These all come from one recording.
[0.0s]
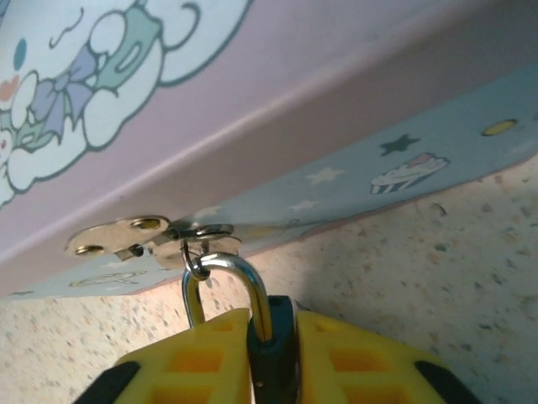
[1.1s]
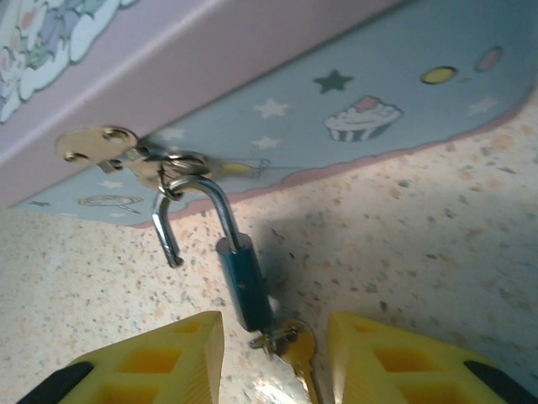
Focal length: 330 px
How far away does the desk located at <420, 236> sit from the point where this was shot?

0.090 metres, roughly.

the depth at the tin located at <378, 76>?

Maybe 0.063 metres.

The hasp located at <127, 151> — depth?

Maybe 0.078 metres.

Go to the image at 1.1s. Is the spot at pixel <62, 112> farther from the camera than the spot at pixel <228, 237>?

Nope

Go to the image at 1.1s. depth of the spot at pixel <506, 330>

Depth: 0.076 metres.

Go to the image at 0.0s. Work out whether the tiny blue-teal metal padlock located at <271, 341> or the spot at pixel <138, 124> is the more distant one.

Farther: the tiny blue-teal metal padlock located at <271, 341>

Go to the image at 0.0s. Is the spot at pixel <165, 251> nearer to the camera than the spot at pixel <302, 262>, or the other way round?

Going with the spot at pixel <165, 251>.

